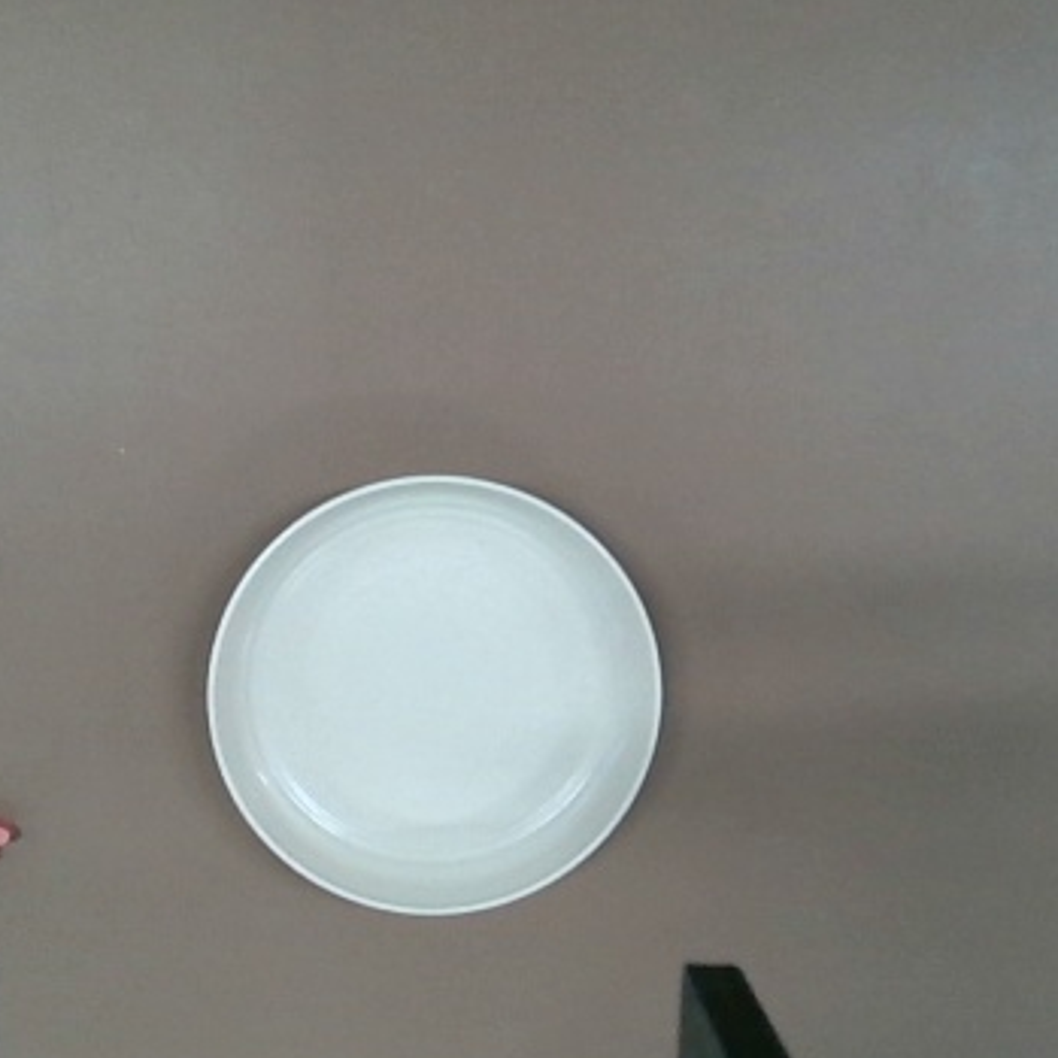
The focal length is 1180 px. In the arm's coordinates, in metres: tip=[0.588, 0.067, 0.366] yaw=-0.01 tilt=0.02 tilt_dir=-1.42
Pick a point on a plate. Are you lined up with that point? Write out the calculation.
Plate: pixel (431, 680)
Spot straight below the gripper: (388, 589)
Error right in the image ≈ 0.018 m
Error up in the image ≈ -0.043 m
Image right, in the arm's axes = (cos(yaw), sin(yaw)) = (cos(-0.01), sin(-0.01)) = (1.000, -0.010)
Image up, in the arm's axes = (-sin(yaw), cos(yaw)) = (0.010, 1.000)
Move = error right × image right + error up × image up = 0.018 × (1.000, -0.010) + (-0.043) × (0.010, 1.000) = (0.018, -0.043) m
New position = tip + move = (0.588, 0.067) + (0.018, -0.043) = (0.606, 0.024) m
Distance to move = √(0.018² + (-0.043)²) = 0.047 m
Lined up (within 0.02 m)? 0.047 ≥ 0.02, so no
